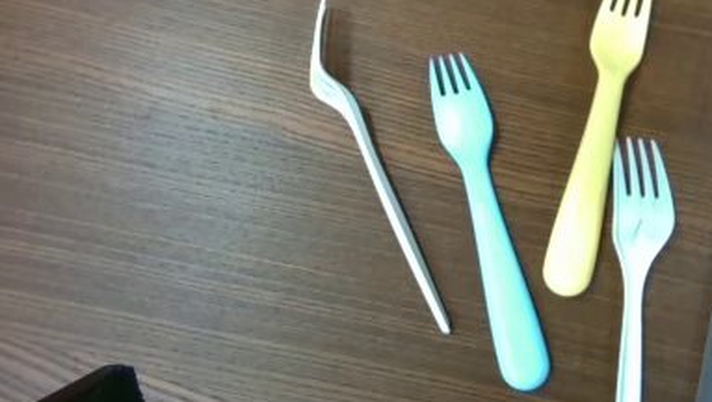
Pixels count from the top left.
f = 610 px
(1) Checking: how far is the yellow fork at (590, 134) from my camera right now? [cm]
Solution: 26.4 centimetres.
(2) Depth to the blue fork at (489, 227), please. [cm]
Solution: 26.7 centimetres.
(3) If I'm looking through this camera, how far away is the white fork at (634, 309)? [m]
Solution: 0.253 metres.
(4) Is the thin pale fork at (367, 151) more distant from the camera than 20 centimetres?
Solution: Yes.
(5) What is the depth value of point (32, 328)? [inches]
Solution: 11.7 inches.
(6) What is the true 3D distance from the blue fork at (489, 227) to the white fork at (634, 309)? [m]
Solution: 0.073 metres.
